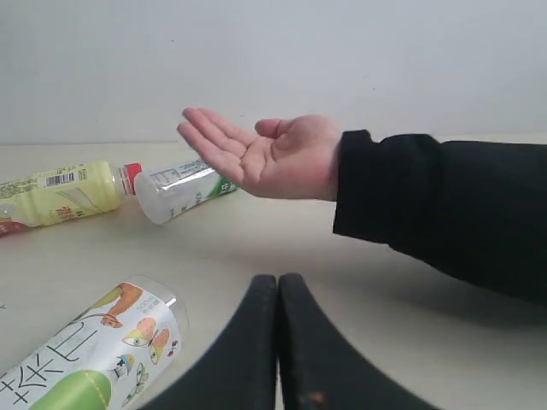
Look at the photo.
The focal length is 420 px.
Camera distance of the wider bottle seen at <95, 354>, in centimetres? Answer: 27.4 cm
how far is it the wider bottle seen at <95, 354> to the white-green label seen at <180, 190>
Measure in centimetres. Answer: 23.8 cm
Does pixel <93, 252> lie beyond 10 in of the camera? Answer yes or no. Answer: Yes
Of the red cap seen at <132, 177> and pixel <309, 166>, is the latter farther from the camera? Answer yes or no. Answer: No
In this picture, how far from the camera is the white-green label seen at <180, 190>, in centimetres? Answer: 48.7 cm
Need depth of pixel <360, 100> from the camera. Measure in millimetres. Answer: 657 mm
